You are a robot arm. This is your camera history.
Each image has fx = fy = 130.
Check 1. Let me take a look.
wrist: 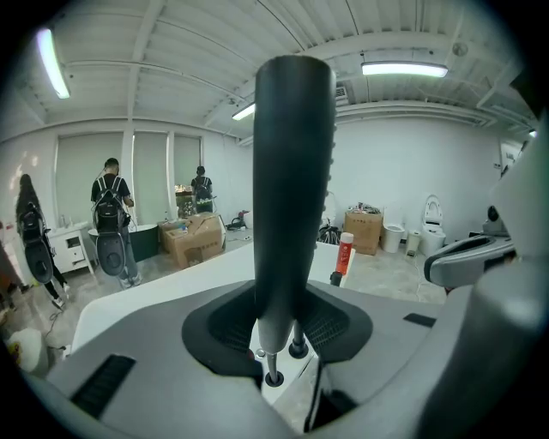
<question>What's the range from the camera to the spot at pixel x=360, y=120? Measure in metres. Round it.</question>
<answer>roughly 2.0m</answer>
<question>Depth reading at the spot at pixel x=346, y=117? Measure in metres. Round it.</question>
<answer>roughly 2.1m</answer>
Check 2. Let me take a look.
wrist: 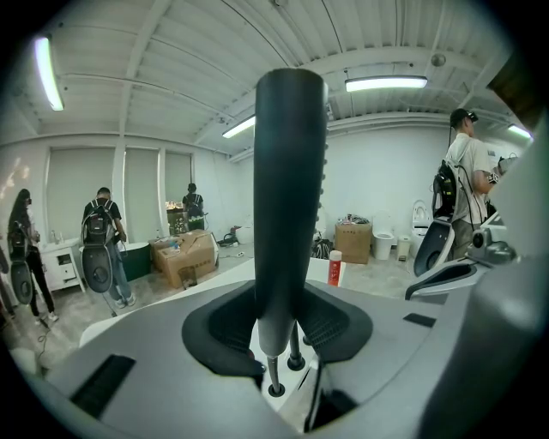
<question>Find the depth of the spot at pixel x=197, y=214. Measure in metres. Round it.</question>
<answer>roughly 2.4m</answer>
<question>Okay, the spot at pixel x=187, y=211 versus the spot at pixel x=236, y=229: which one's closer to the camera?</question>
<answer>the spot at pixel x=187, y=211</answer>
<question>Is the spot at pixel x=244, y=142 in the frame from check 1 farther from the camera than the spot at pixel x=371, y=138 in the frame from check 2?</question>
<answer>yes</answer>
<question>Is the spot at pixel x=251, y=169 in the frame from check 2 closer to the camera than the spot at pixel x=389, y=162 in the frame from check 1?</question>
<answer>no</answer>
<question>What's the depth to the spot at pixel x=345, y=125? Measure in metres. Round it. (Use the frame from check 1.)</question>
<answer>roughly 2.2m</answer>
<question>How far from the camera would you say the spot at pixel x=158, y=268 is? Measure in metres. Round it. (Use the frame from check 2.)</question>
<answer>roughly 1.8m</answer>
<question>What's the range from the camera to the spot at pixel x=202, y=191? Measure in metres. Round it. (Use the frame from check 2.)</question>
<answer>roughly 3.1m</answer>
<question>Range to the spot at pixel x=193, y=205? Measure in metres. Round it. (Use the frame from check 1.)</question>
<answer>roughly 2.9m</answer>
